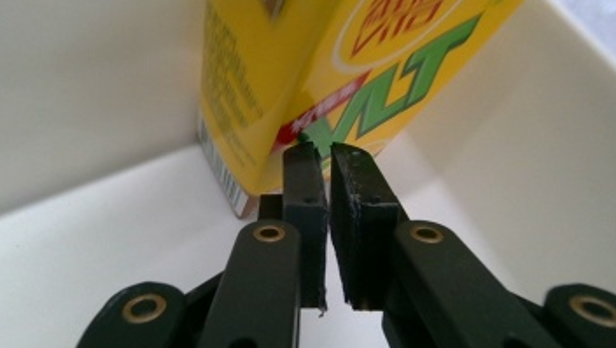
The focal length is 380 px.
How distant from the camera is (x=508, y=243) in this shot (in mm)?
156

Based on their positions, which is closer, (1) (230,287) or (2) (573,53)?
(1) (230,287)

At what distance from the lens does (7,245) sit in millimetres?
123

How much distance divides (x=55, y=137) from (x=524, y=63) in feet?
0.495

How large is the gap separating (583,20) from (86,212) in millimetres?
245

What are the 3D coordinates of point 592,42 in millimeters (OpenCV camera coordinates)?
(80, -37, 111)

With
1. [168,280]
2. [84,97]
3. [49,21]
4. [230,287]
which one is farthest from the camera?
[168,280]

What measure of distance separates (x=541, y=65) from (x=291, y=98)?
86mm

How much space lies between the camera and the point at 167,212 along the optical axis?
140 mm

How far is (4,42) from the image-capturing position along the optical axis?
0.082 m

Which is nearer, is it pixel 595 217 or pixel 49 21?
pixel 49 21

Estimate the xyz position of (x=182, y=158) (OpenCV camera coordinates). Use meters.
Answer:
(-0.050, -0.006, 0.150)

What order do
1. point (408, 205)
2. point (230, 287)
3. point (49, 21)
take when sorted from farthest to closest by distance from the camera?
point (408, 205) → point (49, 21) → point (230, 287)

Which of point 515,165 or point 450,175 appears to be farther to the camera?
point 450,175

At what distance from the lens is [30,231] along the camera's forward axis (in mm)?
126

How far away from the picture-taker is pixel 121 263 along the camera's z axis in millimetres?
130

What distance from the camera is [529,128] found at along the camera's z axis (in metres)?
0.132

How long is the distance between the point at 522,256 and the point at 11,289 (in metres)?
0.184

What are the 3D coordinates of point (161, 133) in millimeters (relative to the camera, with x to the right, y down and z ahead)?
(-55, -15, 138)

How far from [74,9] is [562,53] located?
13.4 centimetres

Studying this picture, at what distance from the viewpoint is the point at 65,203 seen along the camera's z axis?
132 millimetres

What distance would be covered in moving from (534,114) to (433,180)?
0.180ft

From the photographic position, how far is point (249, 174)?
0.377ft
